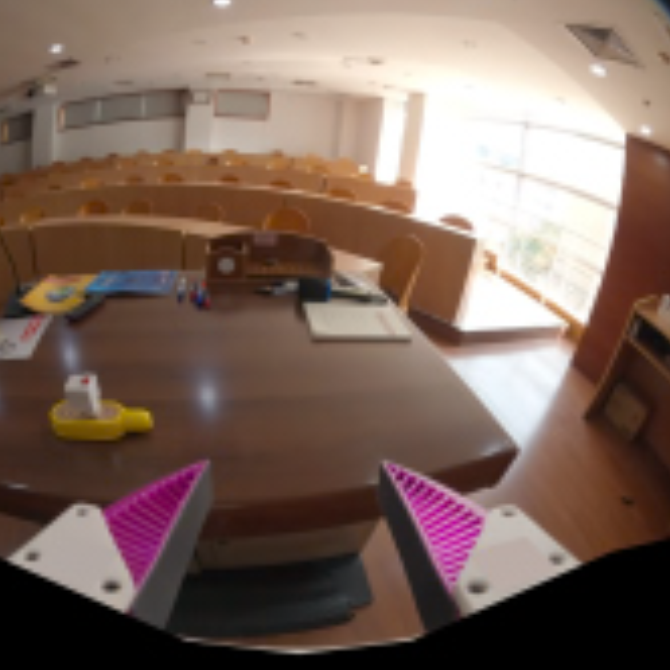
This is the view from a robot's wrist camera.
Which of the spot at pixel <131, 135> and the spot at pixel <494, 224> is the camera farther from? Use a full sentence.
Between the spot at pixel <494, 224> and the spot at pixel <131, 135>, the one that lies farther from the camera is the spot at pixel <131, 135>.
Straight-line distance, the spot at pixel <240, 171> to the spot at pixel <139, 163> (feet)? A rough figure will do. Use a full sentence.
The straight-line distance between the spot at pixel <240, 171> and the spot at pixel <139, 163> is 7 feet.
Of the spot at pixel <240, 171> and the spot at pixel <232, 450>, which one is farther from the camera? Use a full sentence.
Out of the spot at pixel <232, 450> and the spot at pixel <240, 171>, the one further from the camera is the spot at pixel <240, 171>.
